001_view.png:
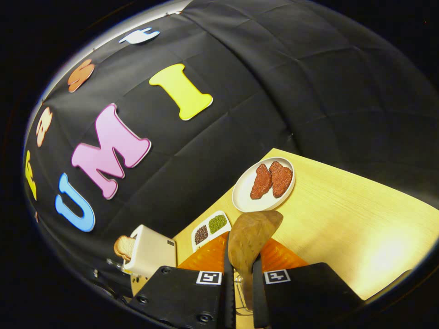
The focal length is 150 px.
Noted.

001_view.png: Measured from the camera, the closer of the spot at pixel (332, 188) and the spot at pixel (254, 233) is the spot at pixel (254, 233).
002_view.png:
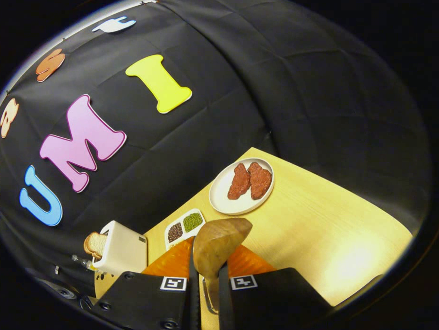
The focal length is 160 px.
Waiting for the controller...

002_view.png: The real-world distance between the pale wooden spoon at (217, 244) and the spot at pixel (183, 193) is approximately 23.4 inches.
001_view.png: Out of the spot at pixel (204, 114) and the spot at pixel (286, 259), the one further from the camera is the spot at pixel (204, 114).
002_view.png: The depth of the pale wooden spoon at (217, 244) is 3.0 inches.
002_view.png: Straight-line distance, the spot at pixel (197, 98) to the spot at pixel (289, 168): 19.0 inches.
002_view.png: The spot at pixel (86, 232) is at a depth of 16.9 inches.
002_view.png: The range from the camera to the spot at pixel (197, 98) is 23.3 inches.
